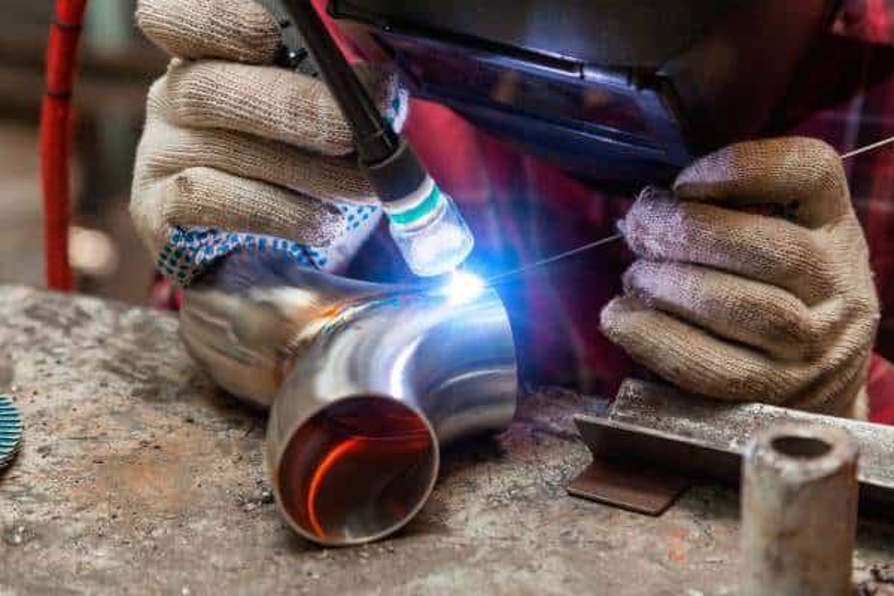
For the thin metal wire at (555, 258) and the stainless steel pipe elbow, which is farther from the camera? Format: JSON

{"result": "thin metal wire"}

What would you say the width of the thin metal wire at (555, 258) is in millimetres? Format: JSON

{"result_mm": 2}

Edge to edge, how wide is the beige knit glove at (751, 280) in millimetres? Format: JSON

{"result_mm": 101}

